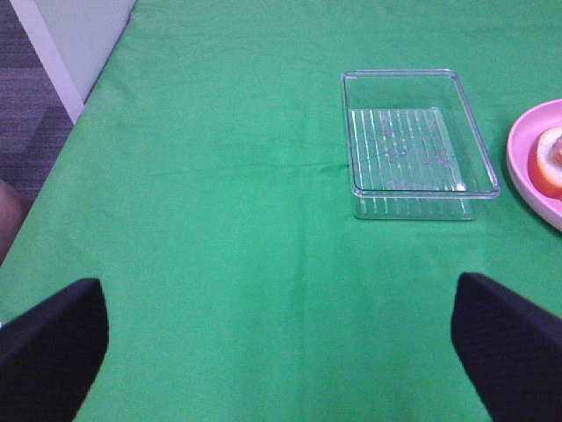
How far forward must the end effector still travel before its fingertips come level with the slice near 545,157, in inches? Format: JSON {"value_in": 13.1}
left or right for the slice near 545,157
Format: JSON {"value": "right"}
